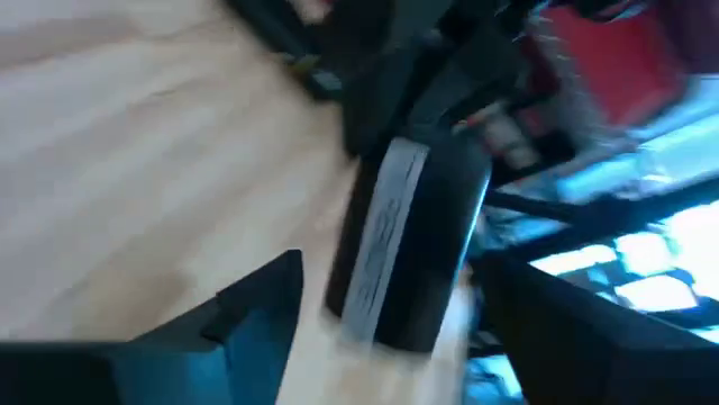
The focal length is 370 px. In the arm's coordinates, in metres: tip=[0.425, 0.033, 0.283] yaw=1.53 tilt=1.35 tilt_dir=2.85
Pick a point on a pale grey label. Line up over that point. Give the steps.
Pale grey label: pixel (385, 234)
Going straight down, the gripper lands at: (362, 288)
Offset right in the image ≈ -0.004 m
Offset up in the image ≈ 0.013 m
Image right, in the arm's axes = (cos(yaw), sin(yaw)) = (cos(1.53), sin(1.53)) = (0.041, 0.999)
Image up, in the arm's axes = (-sin(yaw), cos(yaw)) = (-0.999, 0.041)
Move = offset right × image right + offset up × image up = -0.004 × (0.041, 0.999) + 0.013 × (-0.999, 0.041) = (-0.013, -0.003) m
Goal = tip + move = (0.425, 0.033) + (-0.013, -0.003) = (0.412, 0.030) m
Length of the move = √((-0.013)² + (-0.003)²) = 0.013 m
Lined up before moving (within 0.02 m)? 0.013 < 0.02, so yes
